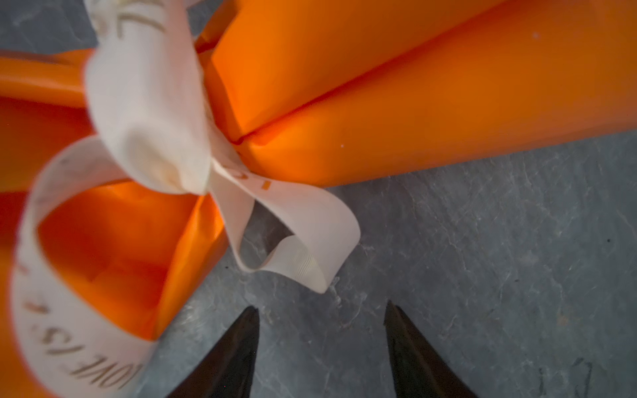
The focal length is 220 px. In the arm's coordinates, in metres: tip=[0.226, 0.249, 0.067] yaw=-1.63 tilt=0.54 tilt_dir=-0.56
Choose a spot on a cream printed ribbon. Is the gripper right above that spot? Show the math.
Cream printed ribbon: pixel (160, 143)
Where the gripper would land: (296, 273)
Error right in the image: about -0.048 m
Error up in the image: about 0.061 m
Image right, in the arm's axes = (cos(yaw), sin(yaw)) = (cos(-1.63), sin(-1.63)) = (-0.059, -0.998)
Image up, in the arm's axes = (-sin(yaw), cos(yaw)) = (0.998, -0.059)
Move = error right * image right + error up * image up = -0.048 * (-0.059, -0.998) + 0.061 * (0.998, -0.059) = (0.064, 0.044) m
New position = tip + move = (0.226, 0.249) + (0.064, 0.044) = (0.290, 0.293) m
Distance to move = sqrt(0.064^2 + 0.044^2) = 0.078 m
Lined up (within 0.02 m)? 0.078 >= 0.02, so no
